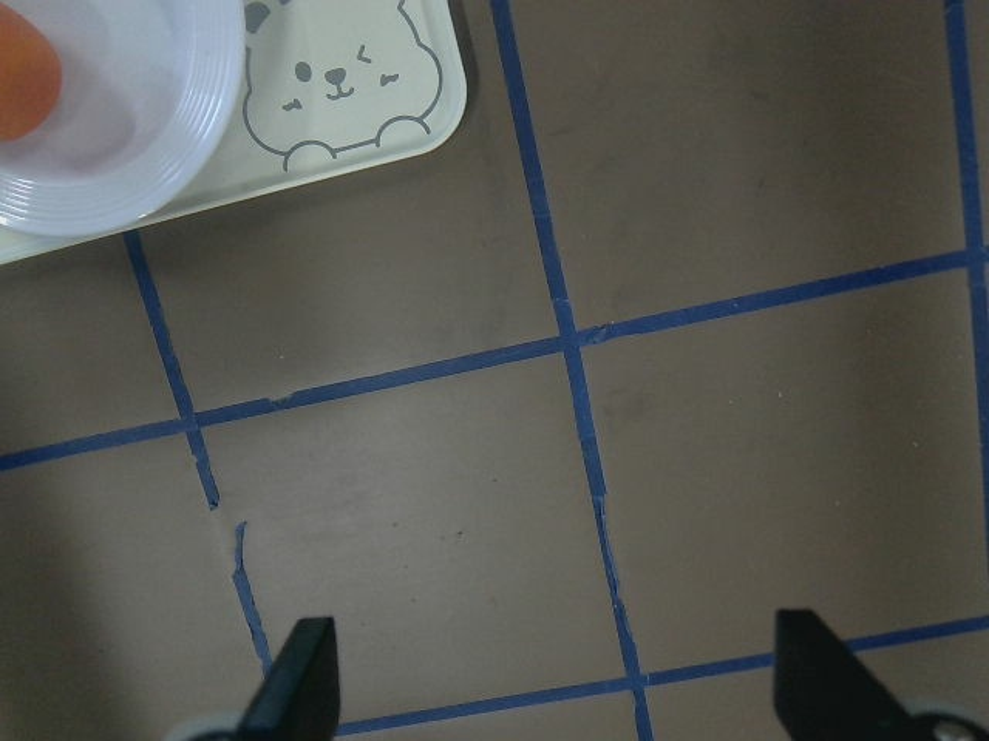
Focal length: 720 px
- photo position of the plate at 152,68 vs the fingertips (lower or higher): Higher.
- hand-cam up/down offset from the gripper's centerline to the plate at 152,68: Up: 7.9 in.
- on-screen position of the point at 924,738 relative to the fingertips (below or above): Below.
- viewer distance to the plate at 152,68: 15.9 in.
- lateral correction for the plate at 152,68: Left.
